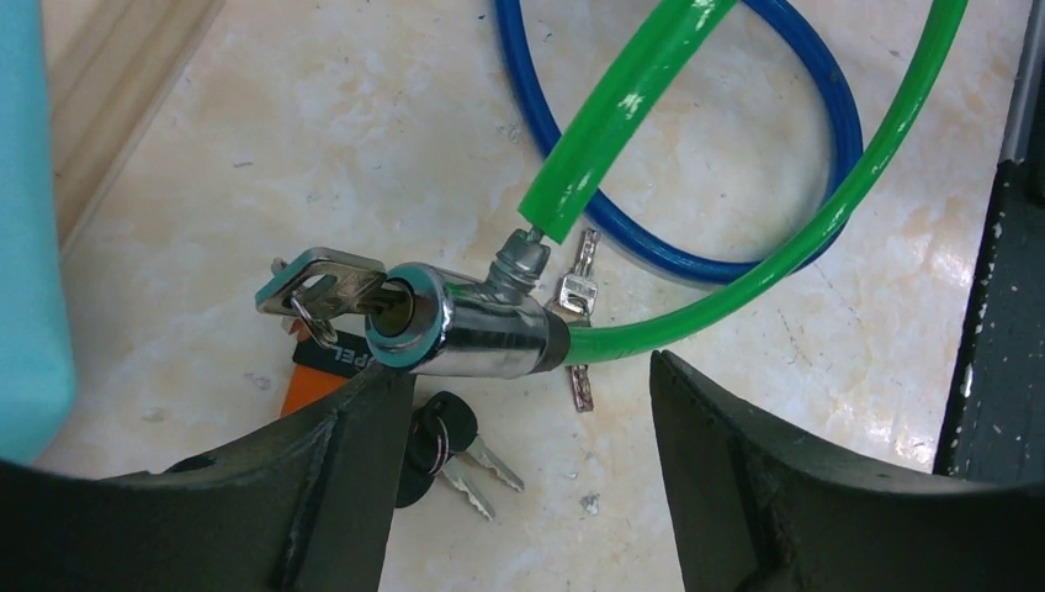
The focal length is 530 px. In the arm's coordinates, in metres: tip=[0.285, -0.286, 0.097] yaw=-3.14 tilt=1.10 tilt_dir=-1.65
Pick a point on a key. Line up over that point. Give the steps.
Key: at (444, 424)
Going straight down, the gripper lands at: (531, 365)
Error right in the image: about -0.023 m
Error up in the image: about -0.017 m
Image right, in the arm's axes = (cos(yaw), sin(yaw)) = (cos(-3.14), sin(-3.14)) = (-1.000, -0.002)
Image up, in the arm's axes = (-sin(yaw), cos(yaw)) = (0.002, -1.000)
Move = error right * image right + error up * image up = -0.023 * (-1.000, -0.002) + (-0.017) * (0.002, -1.000) = (0.023, 0.017) m
Target = tip + move = (0.285, -0.286) + (0.023, 0.017) = (0.308, -0.269) m
Distance to move = sqrt(0.023^2 + 0.017^2) = 0.029 m
Already lined up (within 0.02 m)? 0.029 >= 0.02, so no
